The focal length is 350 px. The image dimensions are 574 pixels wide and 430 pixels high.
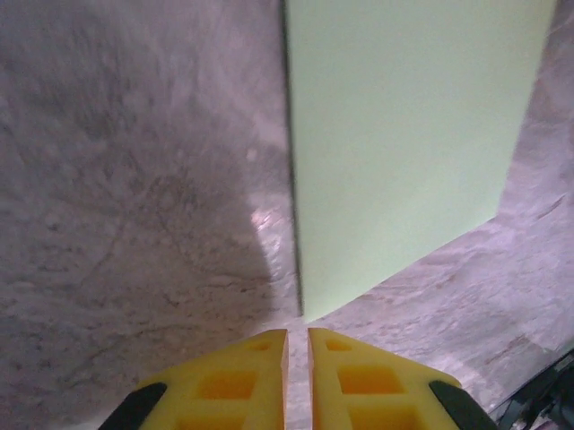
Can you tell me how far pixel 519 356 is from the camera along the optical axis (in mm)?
279

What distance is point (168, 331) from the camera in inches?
3.17

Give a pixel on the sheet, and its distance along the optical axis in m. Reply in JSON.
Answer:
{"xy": [404, 134], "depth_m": 0.096}

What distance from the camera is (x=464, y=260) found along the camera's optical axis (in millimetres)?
149

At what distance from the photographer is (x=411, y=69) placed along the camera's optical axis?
88mm

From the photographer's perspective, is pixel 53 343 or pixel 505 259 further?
pixel 505 259

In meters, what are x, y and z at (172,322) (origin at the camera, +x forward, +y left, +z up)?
(0.080, 0.027, -0.024)

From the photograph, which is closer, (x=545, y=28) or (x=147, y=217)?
(x=147, y=217)

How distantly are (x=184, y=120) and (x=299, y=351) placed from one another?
80 millimetres

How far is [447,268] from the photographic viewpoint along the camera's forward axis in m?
0.14

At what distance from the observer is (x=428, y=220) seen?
0.397 ft

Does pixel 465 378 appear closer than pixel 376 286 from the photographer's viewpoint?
No

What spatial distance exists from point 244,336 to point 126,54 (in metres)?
0.07

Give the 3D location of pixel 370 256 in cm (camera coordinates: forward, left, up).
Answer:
(11.1, -2.5, -1.3)

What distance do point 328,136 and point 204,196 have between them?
0.105 feet

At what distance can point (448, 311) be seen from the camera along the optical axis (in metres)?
0.16

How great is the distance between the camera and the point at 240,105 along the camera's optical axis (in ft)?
0.22

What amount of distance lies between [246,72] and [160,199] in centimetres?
2.9
